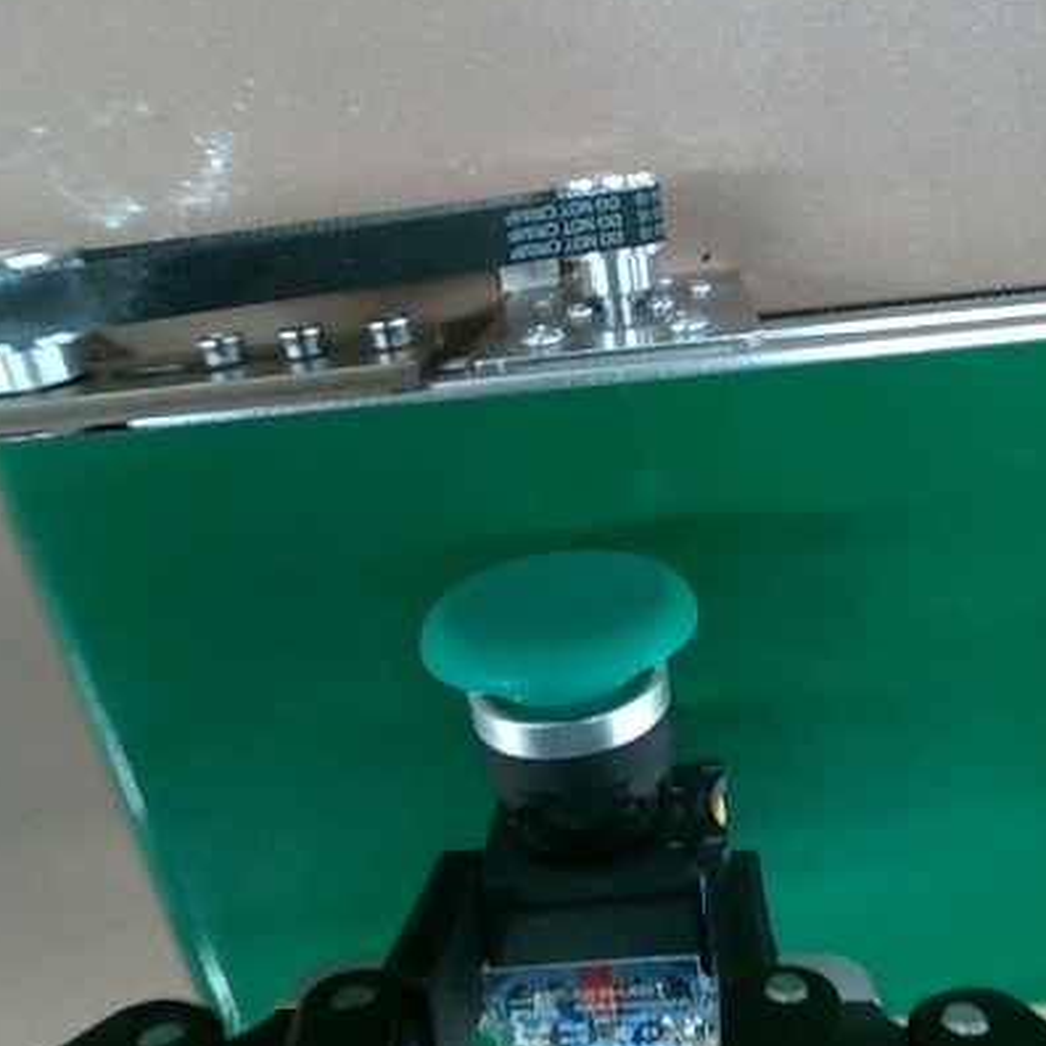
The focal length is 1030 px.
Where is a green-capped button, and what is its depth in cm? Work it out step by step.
Position in the image: (558, 629)
Edge pixels: (423, 629), (693, 629)
Apparent span = 693 - 423 = 270 px
True span: about 3.7 cm
Depth = focal length * true span / apparent span = 1030 * 3.7 / 270 = 14.1 cm
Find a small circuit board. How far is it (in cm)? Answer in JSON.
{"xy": [606, 1020], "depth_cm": 14.8}
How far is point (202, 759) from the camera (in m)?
0.19
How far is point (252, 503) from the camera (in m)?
0.17
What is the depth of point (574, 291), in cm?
18.9
